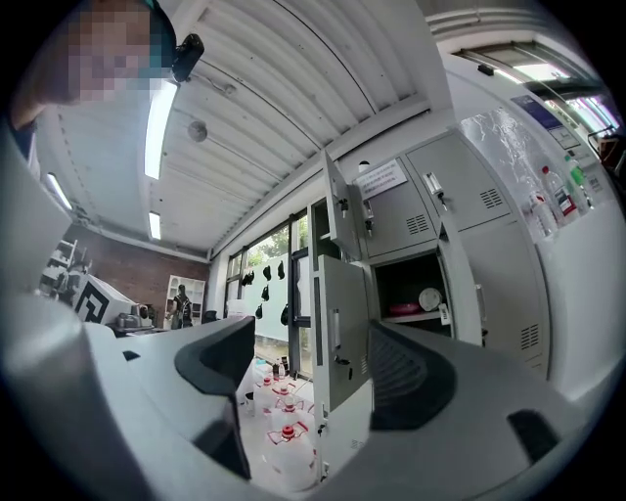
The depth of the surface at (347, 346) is 0.37 m.
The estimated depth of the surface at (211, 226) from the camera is 2.95 m.
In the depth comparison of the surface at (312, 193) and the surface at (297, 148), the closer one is the surface at (297, 148).
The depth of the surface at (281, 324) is 1.90 m.
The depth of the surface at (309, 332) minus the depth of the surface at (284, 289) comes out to -0.44 m.
